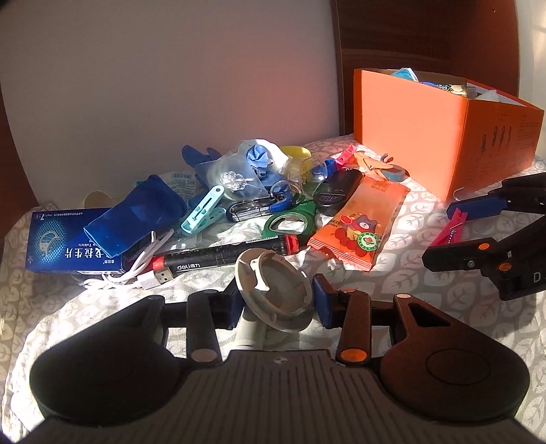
Which is farther from the spot the photo was taken from, the point at pixel <274, 290> or the spot at pixel <296, 183>?
The spot at pixel <296, 183>

Pick the nearer of the spot at pixel <362, 355> and the spot at pixel <288, 336>.
The spot at pixel <362, 355>

Can you tell if the spot at pixel <306, 255> is more than 4 in away from the camera? Yes or no?
Yes

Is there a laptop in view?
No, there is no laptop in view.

I want to know how far the point at pixel <274, 290> is from the spot at pixel <296, 183>.
4.5 in

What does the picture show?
A black robotic gripper is in front of a pile of small assorted items on a pale textured cloth, with an open orange box behind them at the right.

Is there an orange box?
Yes, there is an orange box at the right.

